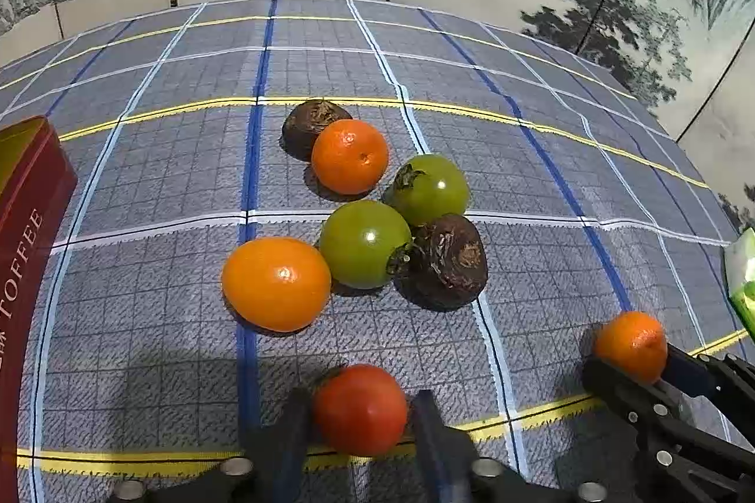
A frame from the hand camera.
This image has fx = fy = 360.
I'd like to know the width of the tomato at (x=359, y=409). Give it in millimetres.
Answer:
29 millimetres
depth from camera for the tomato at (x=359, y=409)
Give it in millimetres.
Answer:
About 103 millimetres from the camera.
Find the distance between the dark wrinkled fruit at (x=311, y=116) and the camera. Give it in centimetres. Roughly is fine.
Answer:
About 17 centimetres from the camera.
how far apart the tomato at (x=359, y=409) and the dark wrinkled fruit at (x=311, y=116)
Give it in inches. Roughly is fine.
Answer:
I get 6 inches.
